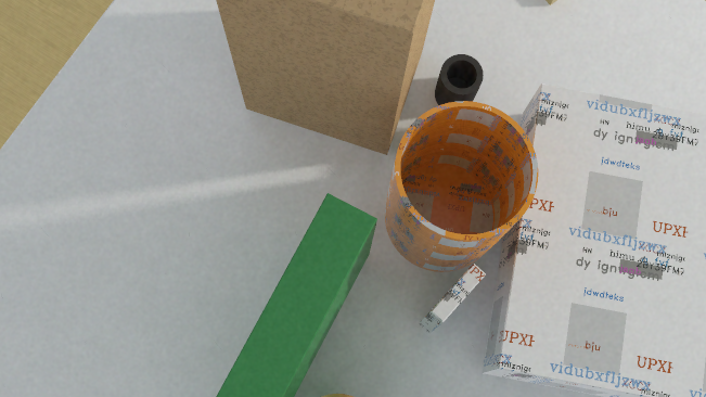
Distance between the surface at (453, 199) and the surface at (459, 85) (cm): 8.9 cm
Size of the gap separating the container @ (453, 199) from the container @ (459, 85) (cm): 3.9 cm
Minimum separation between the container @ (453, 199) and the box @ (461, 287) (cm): 0.7 cm
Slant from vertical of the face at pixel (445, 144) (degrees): 1 degree
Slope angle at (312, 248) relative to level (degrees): 0 degrees
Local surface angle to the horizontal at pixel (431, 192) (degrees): 0 degrees
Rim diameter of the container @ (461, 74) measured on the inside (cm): 2.2 cm
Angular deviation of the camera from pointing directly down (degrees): 13 degrees
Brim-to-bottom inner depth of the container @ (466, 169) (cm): 13.2 cm
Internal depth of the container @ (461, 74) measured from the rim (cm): 3.5 cm
